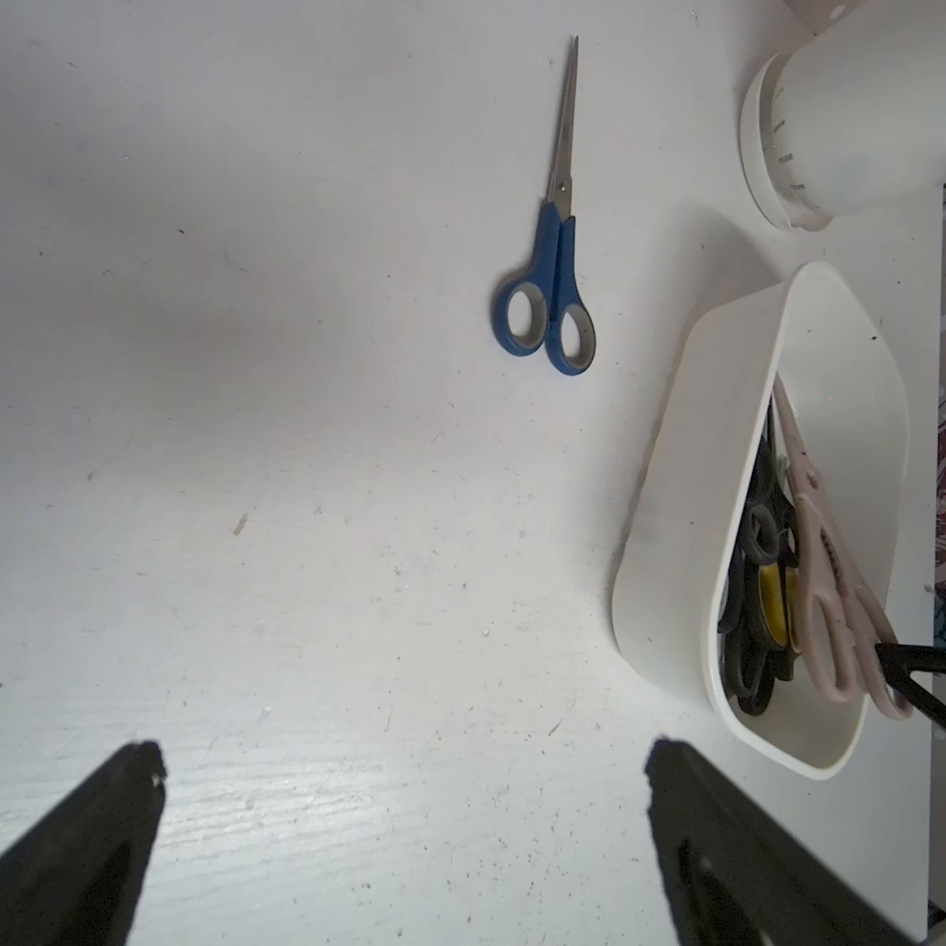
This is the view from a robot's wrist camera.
Query: How far to the side of the end effector does the blue scissors at (553, 270) lie?
Result: In the left-right direction, the blue scissors at (553, 270) is displaced from the claw by 74 millimeters to the right.
Query: Side offset from my fingertips to the box at (684, 490)?
Result: The lateral shift required before the jaws line up with the box at (684, 490) is 143 millimeters to the right.
Query: Tell me how to nudge the arm so it's aiming right at the white domed container at (873, 124).
Result: To face the white domed container at (873, 124) head-on, the hand should translate 271 millimeters to the right and 113 millimeters up.
Query: Along the approach axis only, how far from the fingertips to the box at (684, 490)?
Result: The remaining forward travel before the fingers are even with the box at (684, 490) is 176 millimeters.
Query: how much further does the gripper need to advance to be level with the blue scissors at (553, 270)
Result: Moving straight along its axis, the tool tip reaches the level of the blue scissors at (553, 270) after 218 millimeters.
